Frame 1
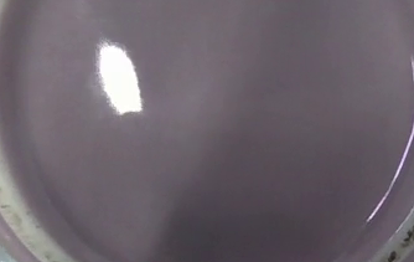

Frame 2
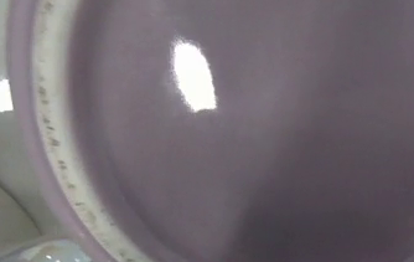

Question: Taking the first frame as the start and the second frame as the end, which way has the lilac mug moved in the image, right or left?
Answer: right

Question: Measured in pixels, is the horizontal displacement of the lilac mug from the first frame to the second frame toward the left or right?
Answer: right

